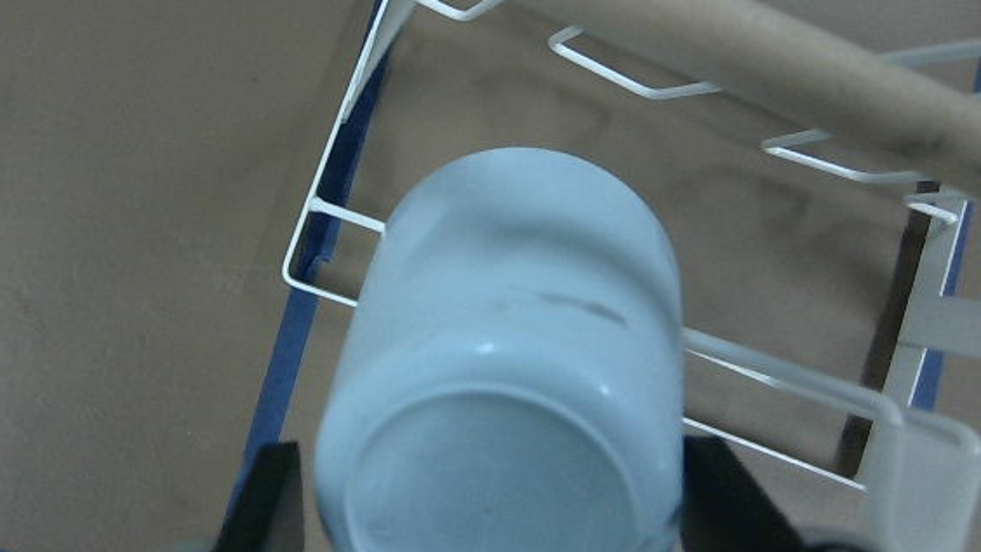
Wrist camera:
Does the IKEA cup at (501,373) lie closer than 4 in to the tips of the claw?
Yes
